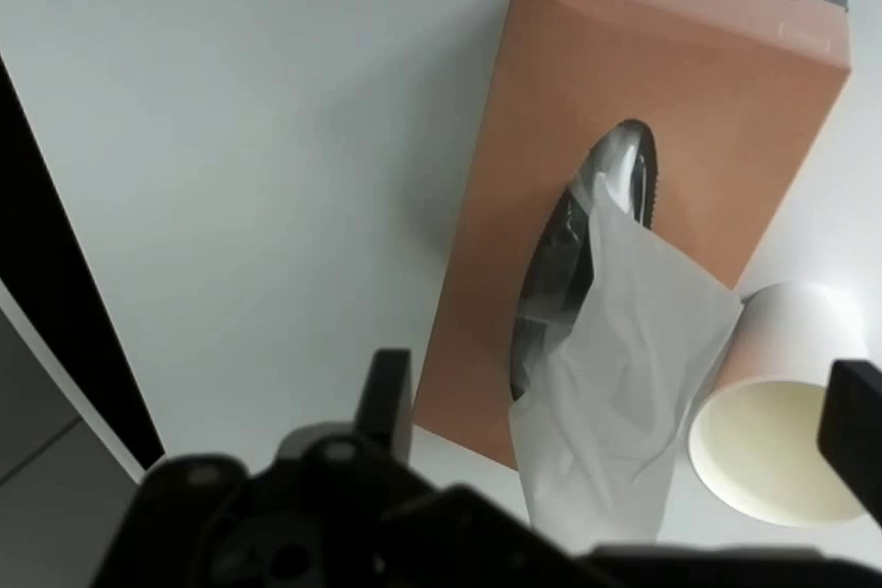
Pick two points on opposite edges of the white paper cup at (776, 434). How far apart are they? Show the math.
Actual size ≈ 12.2 cm
Endpoints: (775, 522), (778, 284)
Size in pixels = √((778 - 775)² + (522 - 284)²) = 238 px
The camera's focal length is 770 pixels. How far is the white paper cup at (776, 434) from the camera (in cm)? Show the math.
Distance from the camera = focal length · actual size / size in pixels = 770 · 12.2 / 238 = 39.5 cm
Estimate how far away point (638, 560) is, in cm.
9.4
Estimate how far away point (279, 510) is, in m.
0.110
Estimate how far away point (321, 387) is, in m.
0.603
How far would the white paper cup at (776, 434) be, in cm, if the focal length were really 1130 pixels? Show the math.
Distance from the camera = focal length · actual size / size in pixels = 1130 · 12.2 / 238 = 57.9 cm
